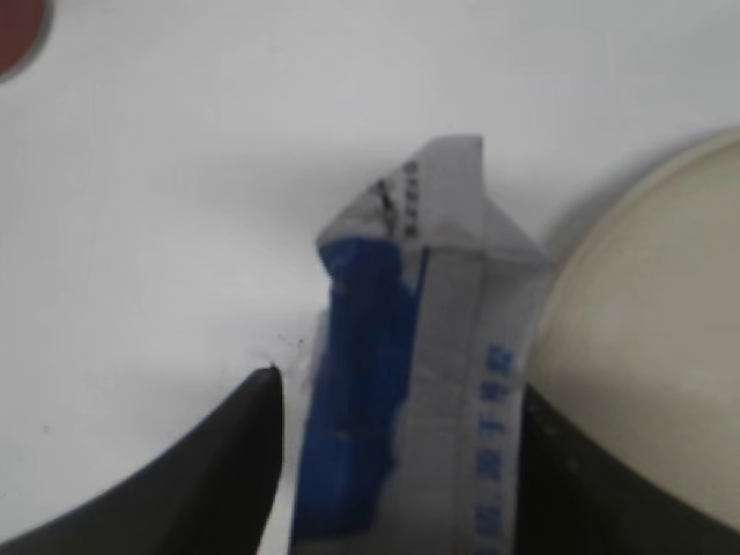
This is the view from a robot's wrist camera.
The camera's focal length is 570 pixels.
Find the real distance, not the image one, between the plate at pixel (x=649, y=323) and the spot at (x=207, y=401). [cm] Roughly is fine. 13 centimeters
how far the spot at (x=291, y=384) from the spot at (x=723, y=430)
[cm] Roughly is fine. 12 centimeters
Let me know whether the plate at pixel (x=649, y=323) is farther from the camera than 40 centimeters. no
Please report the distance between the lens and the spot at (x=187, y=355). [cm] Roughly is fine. 16 centimeters
